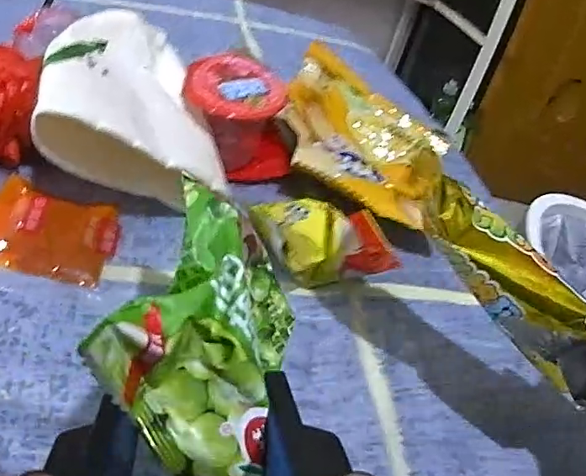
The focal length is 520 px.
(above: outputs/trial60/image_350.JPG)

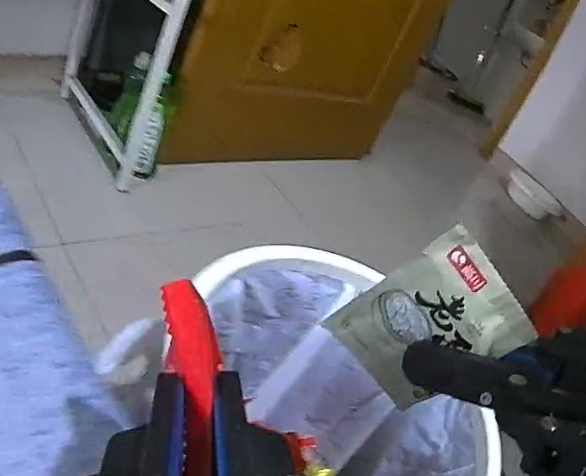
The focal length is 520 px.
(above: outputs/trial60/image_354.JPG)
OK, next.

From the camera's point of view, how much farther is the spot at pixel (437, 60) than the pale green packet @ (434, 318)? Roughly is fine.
Roughly 115 inches farther from the camera.

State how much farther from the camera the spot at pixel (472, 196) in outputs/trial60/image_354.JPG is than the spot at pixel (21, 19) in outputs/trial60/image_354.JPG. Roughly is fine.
The gap is 36 inches.

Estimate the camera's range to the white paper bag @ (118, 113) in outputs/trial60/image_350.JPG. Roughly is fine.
Estimated at 7 inches.

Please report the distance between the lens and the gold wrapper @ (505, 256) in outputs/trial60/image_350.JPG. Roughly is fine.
Estimated at 6 inches.

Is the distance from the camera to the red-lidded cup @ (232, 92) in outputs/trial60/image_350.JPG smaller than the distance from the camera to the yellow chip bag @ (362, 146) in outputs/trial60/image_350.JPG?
Yep

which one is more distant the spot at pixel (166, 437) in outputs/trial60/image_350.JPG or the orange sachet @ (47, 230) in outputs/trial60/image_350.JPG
That's the orange sachet @ (47, 230) in outputs/trial60/image_350.JPG.

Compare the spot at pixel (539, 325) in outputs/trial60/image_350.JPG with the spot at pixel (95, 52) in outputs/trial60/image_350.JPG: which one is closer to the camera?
The spot at pixel (539, 325) in outputs/trial60/image_350.JPG is closest.

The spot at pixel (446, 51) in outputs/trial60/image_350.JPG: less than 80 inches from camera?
Yep

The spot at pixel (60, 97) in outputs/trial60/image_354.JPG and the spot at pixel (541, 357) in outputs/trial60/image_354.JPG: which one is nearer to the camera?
It's the spot at pixel (541, 357) in outputs/trial60/image_354.JPG.

